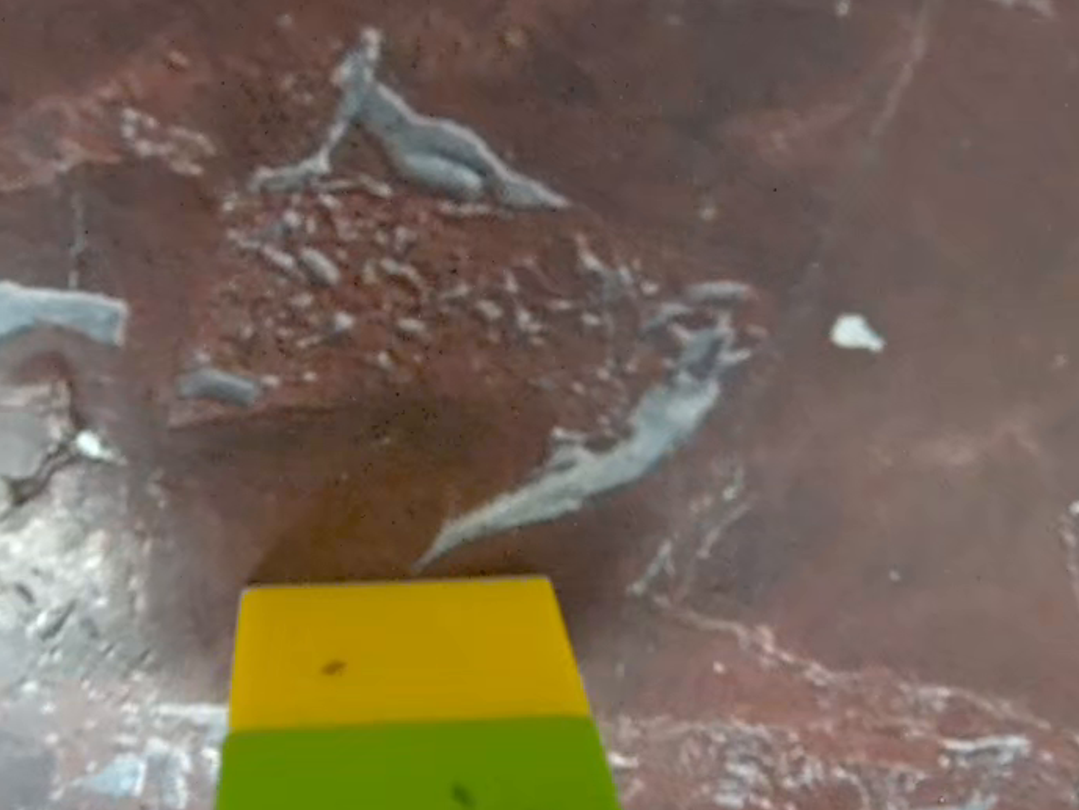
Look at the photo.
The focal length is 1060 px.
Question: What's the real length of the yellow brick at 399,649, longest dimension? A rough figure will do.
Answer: 0.03 m

